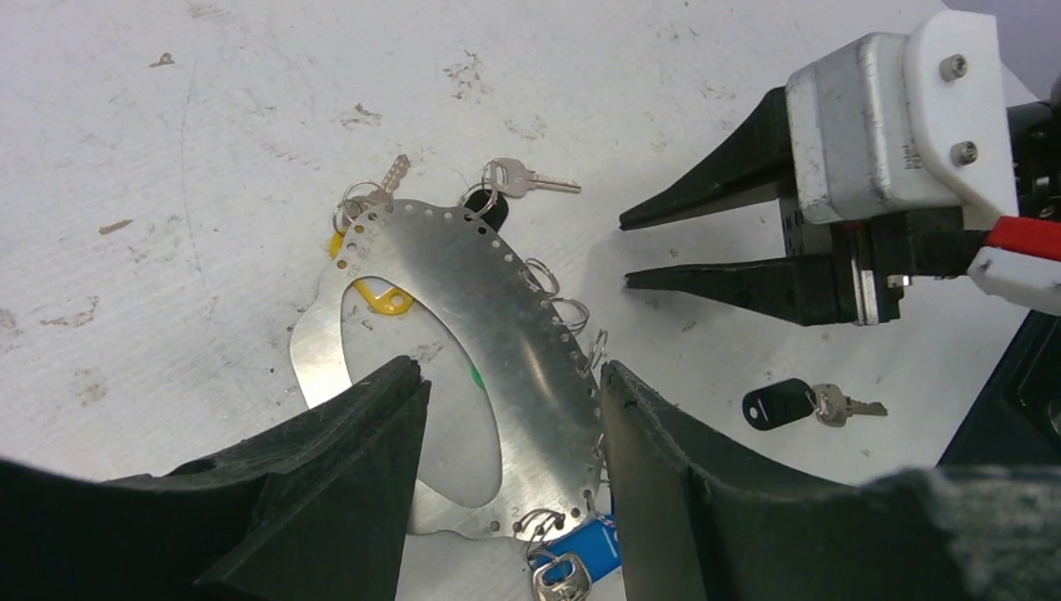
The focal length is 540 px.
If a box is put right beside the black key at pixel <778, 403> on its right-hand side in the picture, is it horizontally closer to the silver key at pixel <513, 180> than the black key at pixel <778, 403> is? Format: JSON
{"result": "no"}
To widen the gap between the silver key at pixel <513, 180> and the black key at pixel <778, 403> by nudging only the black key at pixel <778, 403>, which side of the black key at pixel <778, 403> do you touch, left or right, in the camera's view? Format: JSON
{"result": "left"}
